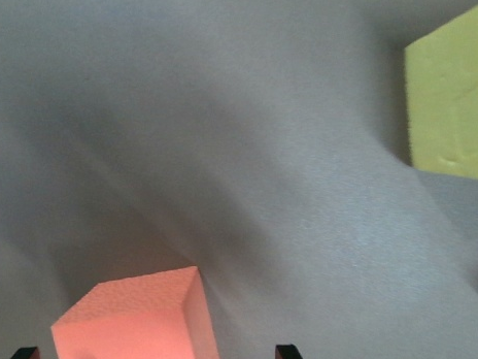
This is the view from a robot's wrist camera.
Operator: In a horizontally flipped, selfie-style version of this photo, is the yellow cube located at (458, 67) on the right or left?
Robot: Left.
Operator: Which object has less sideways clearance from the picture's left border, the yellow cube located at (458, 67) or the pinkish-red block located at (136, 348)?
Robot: The pinkish-red block.
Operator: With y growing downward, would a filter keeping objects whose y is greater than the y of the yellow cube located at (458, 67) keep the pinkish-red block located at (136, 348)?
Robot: Yes.
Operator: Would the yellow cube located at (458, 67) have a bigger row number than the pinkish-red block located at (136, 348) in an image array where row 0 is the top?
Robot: No.
